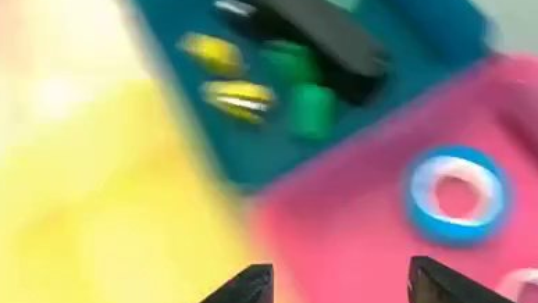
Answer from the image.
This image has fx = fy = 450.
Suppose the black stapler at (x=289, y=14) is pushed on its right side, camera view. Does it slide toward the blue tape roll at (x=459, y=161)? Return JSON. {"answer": "no"}
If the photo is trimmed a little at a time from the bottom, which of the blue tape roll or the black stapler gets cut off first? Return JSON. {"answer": "the blue tape roll"}
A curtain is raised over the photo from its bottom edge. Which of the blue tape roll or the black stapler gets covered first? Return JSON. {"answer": "the blue tape roll"}
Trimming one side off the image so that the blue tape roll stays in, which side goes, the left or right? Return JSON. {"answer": "left"}
